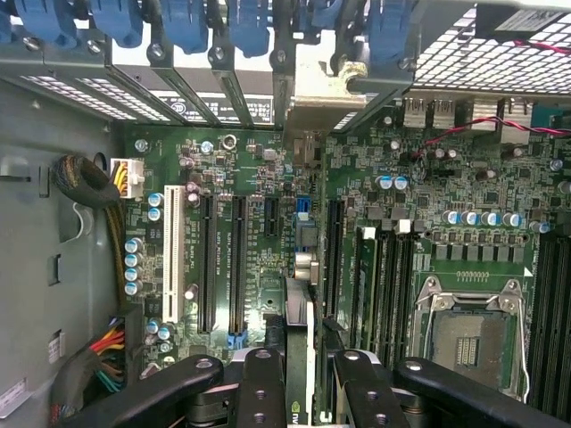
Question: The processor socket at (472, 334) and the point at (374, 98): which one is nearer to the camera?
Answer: The point at (374, 98).

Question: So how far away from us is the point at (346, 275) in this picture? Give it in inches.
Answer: Approx. 9.1 inches.

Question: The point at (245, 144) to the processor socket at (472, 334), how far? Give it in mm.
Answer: Approx. 197 millimetres.

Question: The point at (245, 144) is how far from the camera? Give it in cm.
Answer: Approx. 22.5 centimetres.

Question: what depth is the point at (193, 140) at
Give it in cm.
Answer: Approx. 22.4 centimetres.

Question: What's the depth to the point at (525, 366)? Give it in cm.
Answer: Approx. 23.8 centimetres.

